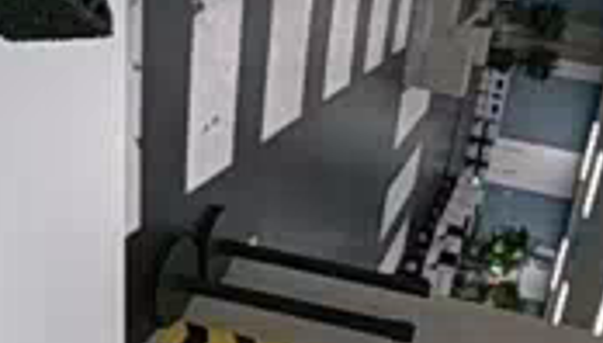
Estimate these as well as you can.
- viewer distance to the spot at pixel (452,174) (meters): 13.6
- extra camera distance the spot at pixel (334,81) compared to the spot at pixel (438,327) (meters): 1.4
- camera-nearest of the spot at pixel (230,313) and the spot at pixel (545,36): spot at pixel (230,313)
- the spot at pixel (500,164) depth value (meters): 16.1
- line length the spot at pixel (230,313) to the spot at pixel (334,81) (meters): 1.9
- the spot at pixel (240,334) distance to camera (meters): 2.7
